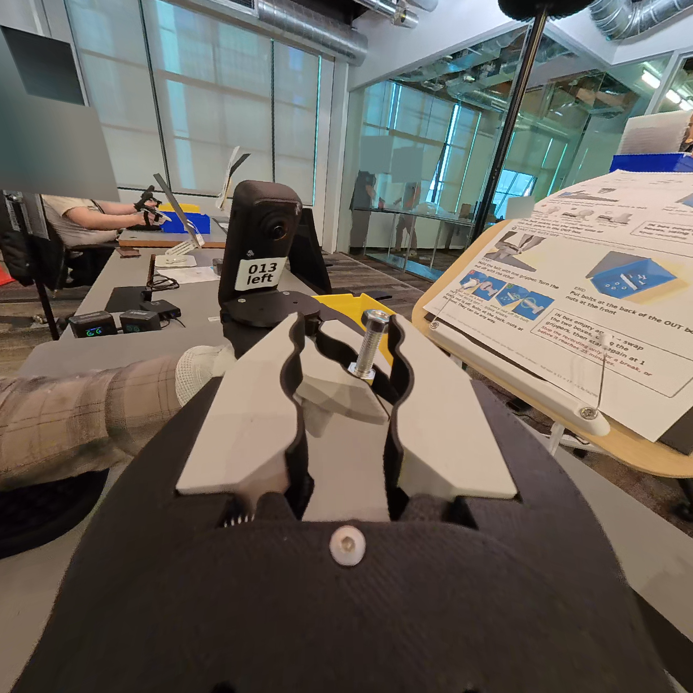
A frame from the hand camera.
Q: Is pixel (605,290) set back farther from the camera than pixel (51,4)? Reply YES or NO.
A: NO
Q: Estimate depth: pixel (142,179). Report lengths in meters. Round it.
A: 4.1
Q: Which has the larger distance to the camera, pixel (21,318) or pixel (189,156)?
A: pixel (189,156)
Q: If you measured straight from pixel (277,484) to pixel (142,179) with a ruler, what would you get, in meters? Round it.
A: 5.4
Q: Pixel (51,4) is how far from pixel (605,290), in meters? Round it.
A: 5.6
